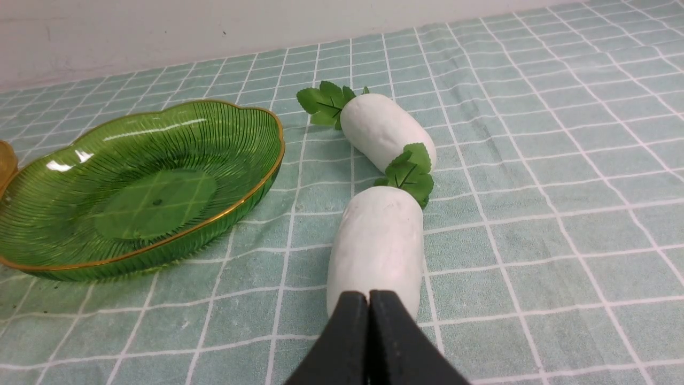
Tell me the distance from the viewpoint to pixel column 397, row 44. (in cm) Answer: About 68.9 cm
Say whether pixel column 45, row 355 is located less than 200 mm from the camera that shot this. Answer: No
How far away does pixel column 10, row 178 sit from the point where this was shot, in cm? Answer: About 44.1 cm
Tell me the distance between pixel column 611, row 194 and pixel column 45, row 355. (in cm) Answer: About 40.2 cm
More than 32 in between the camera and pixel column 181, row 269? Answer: No
